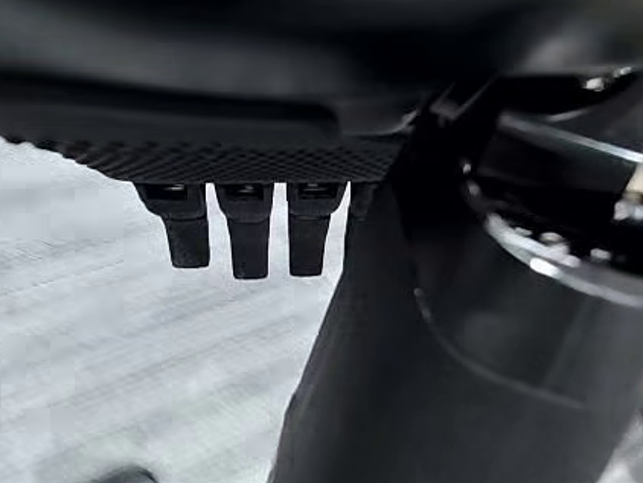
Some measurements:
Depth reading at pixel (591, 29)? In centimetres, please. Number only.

5.2

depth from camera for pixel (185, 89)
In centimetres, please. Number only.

5.9

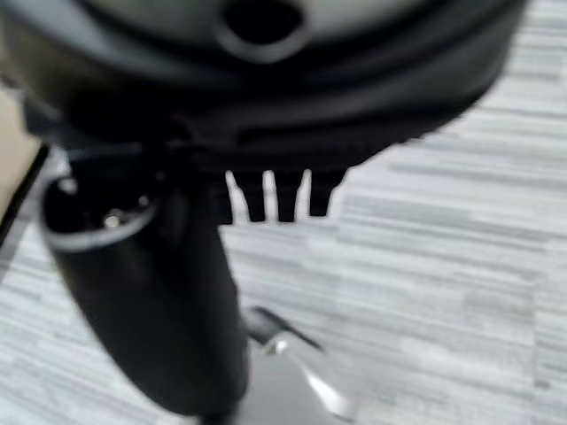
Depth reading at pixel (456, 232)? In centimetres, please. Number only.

62.7

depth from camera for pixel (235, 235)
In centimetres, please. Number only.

71.7

